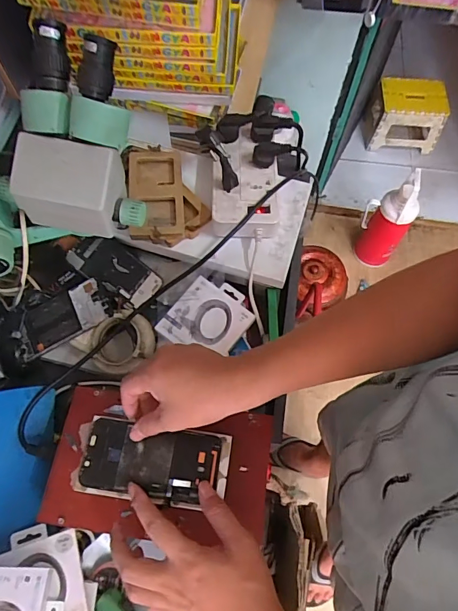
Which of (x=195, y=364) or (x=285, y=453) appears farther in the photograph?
(x=285, y=453)

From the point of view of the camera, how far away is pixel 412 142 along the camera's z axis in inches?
74.60

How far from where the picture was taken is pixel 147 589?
1.296 feet

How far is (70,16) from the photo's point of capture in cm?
64.7

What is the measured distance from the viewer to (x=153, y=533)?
402mm

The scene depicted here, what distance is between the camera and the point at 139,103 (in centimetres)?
73.8

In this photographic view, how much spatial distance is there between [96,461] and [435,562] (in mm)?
342

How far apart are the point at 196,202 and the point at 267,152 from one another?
0.133 meters

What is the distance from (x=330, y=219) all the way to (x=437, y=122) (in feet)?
1.965

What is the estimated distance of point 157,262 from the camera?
2.191 ft

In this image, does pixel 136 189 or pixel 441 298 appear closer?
pixel 441 298

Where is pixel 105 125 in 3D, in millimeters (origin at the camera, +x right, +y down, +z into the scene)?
(-138, -200, 470)

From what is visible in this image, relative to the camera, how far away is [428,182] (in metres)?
1.841

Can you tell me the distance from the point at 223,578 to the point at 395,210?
1.268 m

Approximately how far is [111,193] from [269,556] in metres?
1.038

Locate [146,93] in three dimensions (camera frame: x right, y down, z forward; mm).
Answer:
(-141, -360, 719)

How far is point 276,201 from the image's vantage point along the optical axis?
644 mm

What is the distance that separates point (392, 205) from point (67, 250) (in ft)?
3.604

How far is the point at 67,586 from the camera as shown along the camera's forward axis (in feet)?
1.569

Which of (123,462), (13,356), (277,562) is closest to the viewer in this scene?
(123,462)

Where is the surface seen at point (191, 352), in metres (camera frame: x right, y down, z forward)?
(-0.039, 0.049, 0.441)

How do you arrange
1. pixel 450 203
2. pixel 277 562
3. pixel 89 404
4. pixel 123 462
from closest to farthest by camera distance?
pixel 123 462 → pixel 89 404 → pixel 277 562 → pixel 450 203

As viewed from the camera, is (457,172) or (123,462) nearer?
(123,462)
